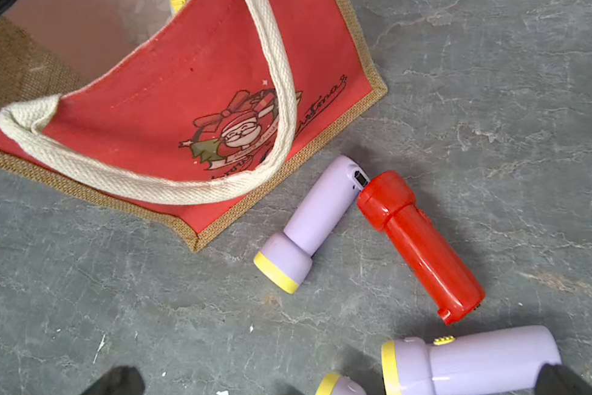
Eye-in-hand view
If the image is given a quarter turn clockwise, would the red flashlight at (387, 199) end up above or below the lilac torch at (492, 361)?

above

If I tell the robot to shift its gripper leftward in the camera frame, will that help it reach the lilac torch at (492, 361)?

no

